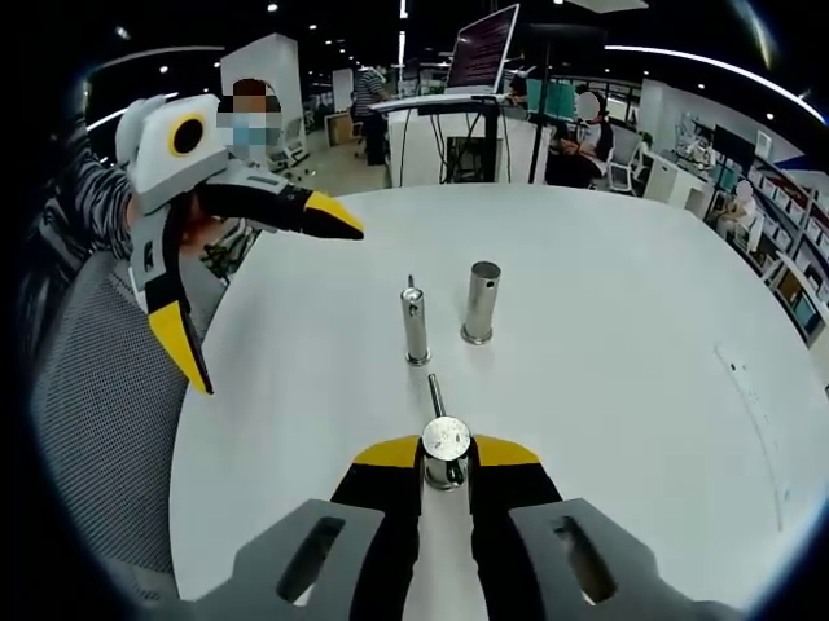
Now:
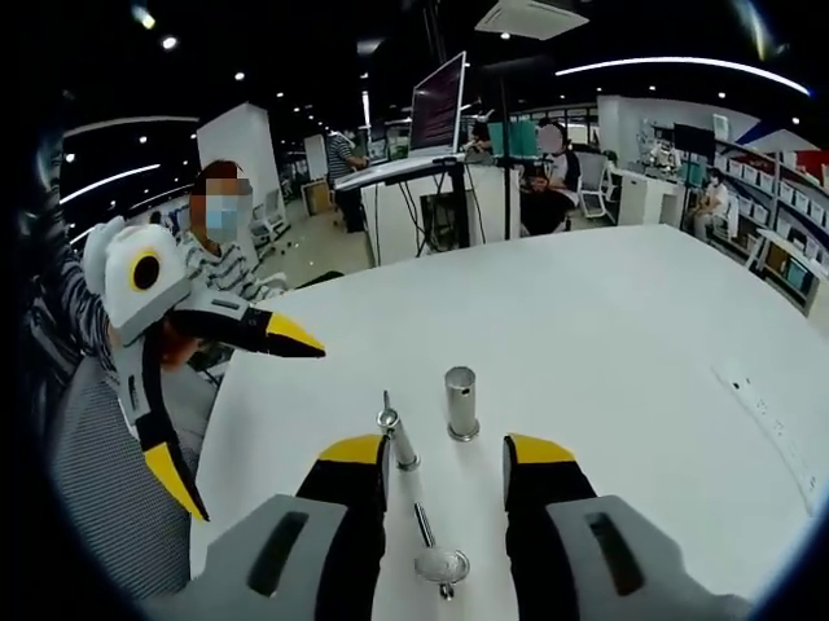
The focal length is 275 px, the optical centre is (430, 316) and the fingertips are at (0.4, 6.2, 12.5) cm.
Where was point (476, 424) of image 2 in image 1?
[489, 331]
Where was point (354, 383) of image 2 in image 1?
[375, 280]
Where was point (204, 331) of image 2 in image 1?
[233, 209]
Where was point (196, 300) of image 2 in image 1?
[231, 176]
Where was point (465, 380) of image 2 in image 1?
[490, 273]
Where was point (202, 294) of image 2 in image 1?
[238, 171]
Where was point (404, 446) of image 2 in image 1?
[420, 337]
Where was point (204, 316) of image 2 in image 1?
[238, 190]
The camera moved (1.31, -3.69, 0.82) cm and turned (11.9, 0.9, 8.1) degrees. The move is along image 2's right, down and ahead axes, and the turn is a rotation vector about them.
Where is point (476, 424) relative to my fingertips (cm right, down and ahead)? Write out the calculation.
Same point in image 1: (489, 331)
Lens distortion: too large to triangulate
Depth by eye ≈ 20.0 cm
Right of the camera ≈ 3.5 cm
Down from the camera ≈ 8.5 cm
From the fingertips = (right, down, depth) − fingertips = (3.5, 8.5, 20.0) − (0.4, 6.2, 12.5) = (3.1, 2.3, 7.5) cm
Between the fingers? no
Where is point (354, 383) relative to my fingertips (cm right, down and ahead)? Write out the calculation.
Same point in image 1: (375, 280)
Lens distortion: too large to triangulate
Depth by eye ≈ 26.3 cm
Right of the camera ≈ -7.7 cm
Down from the camera ≈ 6.8 cm
From the fingertips = (right, down, depth) − fingertips = (-7.7, 6.8, 26.3) − (0.4, 6.2, 12.5) = (-8.1, 0.6, 13.8) cm
Between the fingers? no
